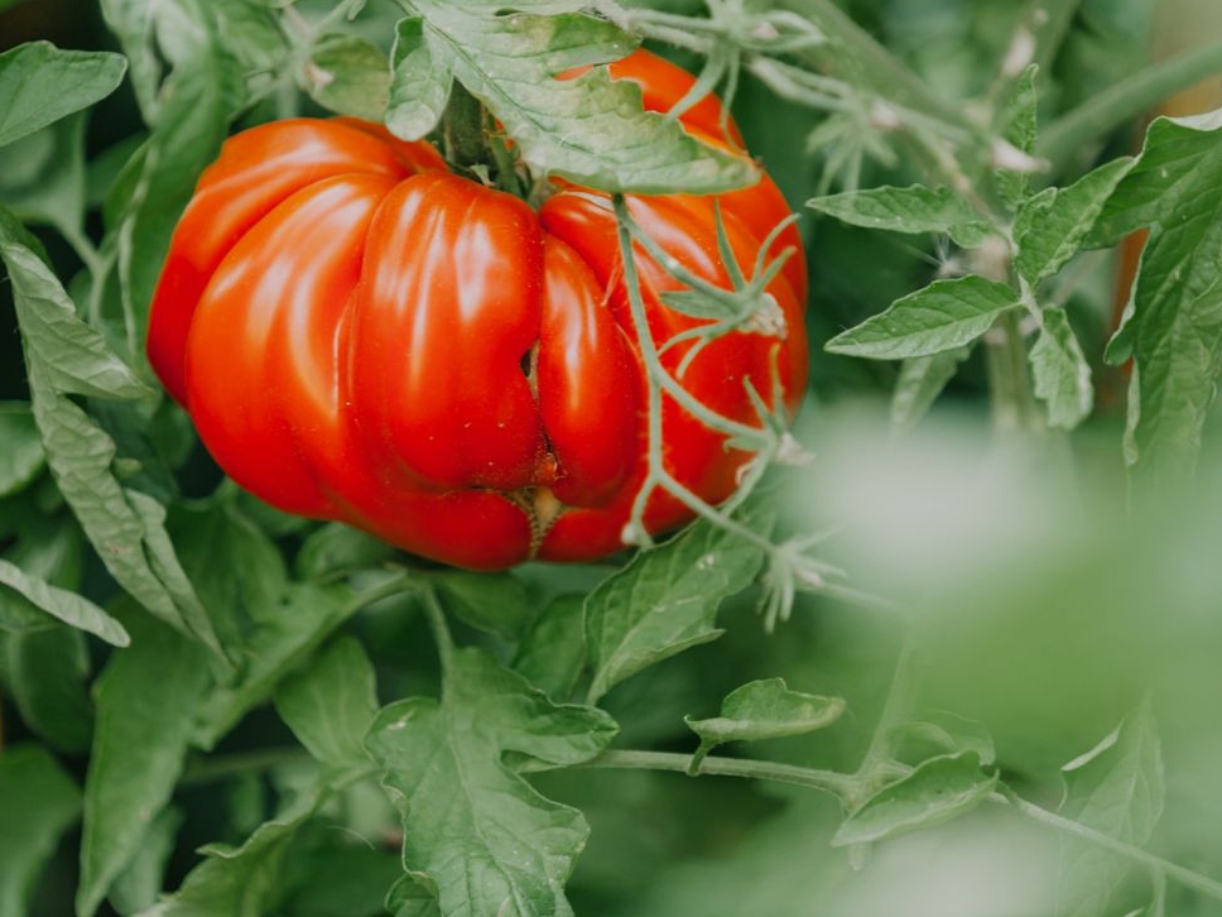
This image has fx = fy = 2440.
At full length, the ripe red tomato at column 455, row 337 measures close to 106 millimetres.
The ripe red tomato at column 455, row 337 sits 384 millimetres from the camera.
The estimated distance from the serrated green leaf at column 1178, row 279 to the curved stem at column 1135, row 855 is 90 millimetres.
